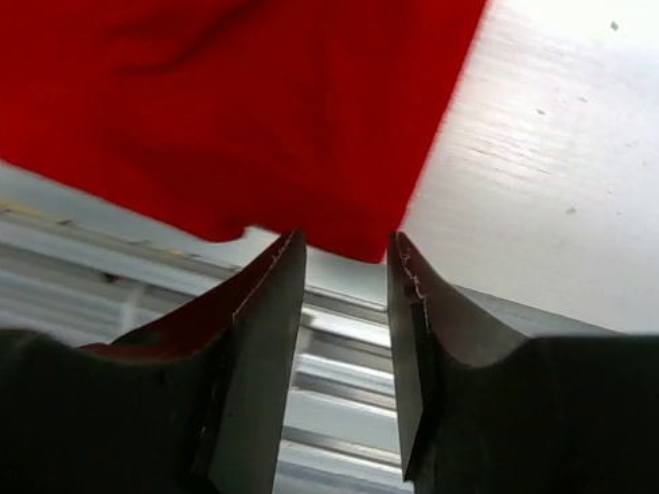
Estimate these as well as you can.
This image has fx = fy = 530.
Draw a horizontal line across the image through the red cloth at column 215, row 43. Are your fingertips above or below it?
The fingertips appear below the red cloth at column 215, row 43 in the image.
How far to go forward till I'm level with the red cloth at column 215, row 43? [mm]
Close to 56 millimeters.
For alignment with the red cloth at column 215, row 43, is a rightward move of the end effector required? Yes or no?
no
